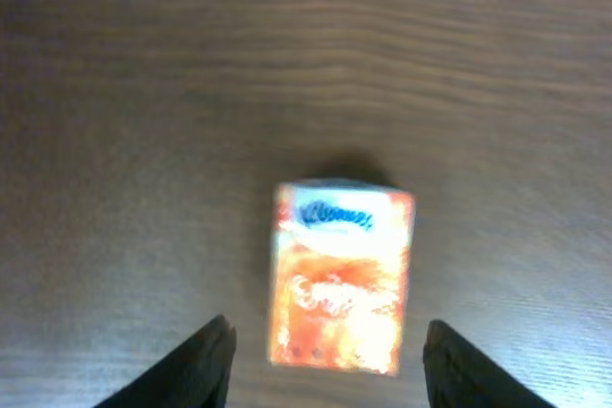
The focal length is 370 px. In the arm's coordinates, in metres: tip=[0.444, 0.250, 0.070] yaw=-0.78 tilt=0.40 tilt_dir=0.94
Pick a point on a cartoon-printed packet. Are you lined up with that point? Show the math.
Cartoon-printed packet: at (343, 220)
Going straight down, the gripper lands at: (334, 291)
Gap right in the image ~ 0.004 m
Gap up in the image ~ 0.028 m
Image right, in the arm's axes = (cos(yaw), sin(yaw)) = (cos(-0.78), sin(-0.78)) = (0.711, -0.703)
Image up, in the arm's axes = (-sin(yaw), cos(yaw)) = (0.703, 0.711)
Move = gap right * image right + gap up * image up = 0.004 * (0.711, -0.703) + 0.028 * (0.703, 0.711) = (0.023, 0.017) m
Target = tip + move = (0.444, 0.250) + (0.023, 0.017) = (0.467, 0.267) m
Length of the move = sqrt(0.023**2 + 0.017**2) = 0.029 m
Lined up (within 0.02 m)? 0.029 >= 0.02, so no
